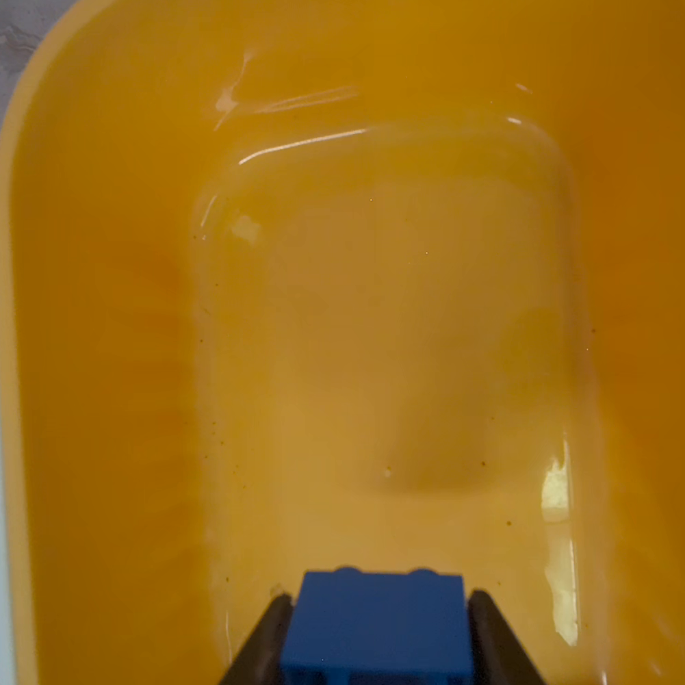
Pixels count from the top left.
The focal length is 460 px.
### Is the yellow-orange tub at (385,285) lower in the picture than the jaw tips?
No.

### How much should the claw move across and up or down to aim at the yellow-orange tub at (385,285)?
Move 0 cm to the right and 4 cm up.

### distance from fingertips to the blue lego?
Looks like 2 cm.

